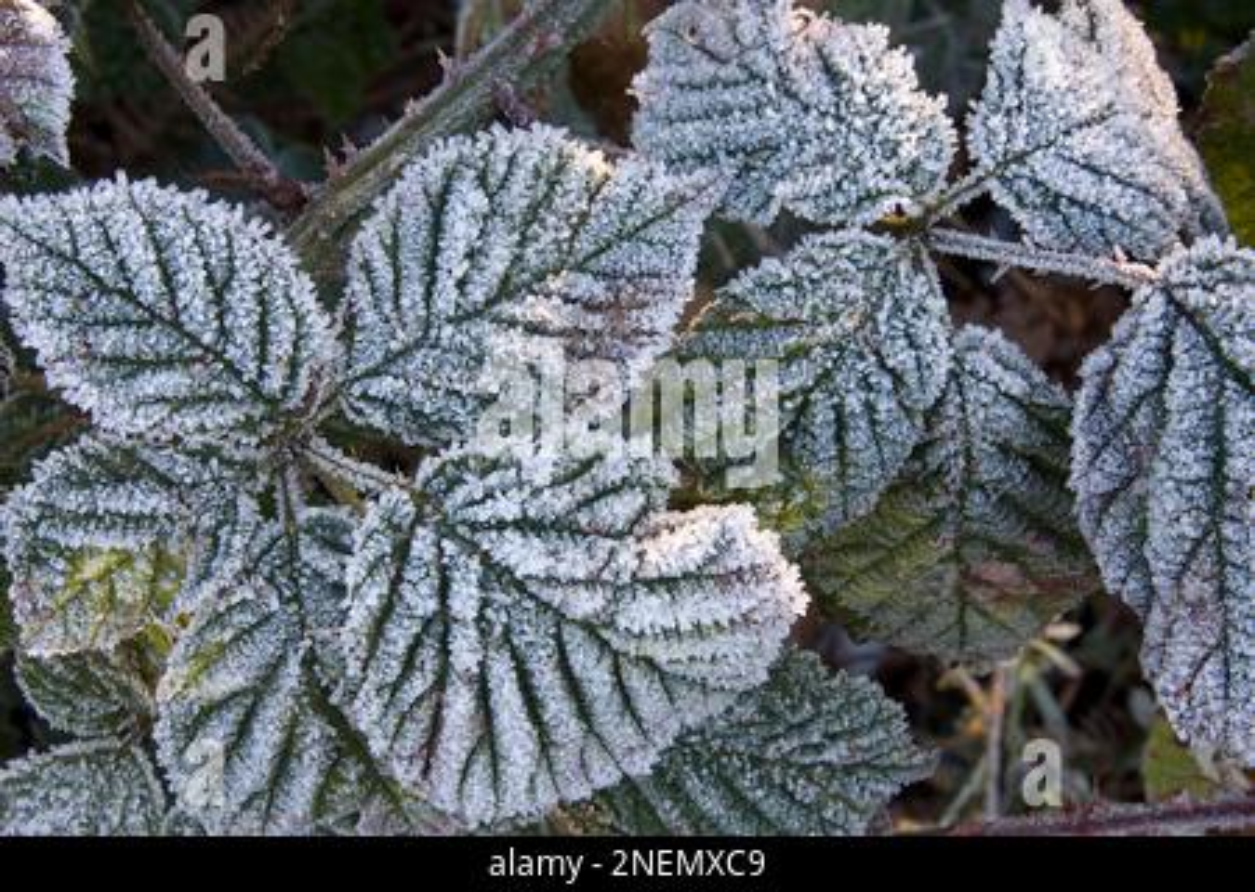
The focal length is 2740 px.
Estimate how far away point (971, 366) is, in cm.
34.0
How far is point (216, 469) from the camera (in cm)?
31.8
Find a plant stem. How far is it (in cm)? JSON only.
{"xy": [1041, 257], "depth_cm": 33.3}
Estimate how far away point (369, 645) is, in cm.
31.0
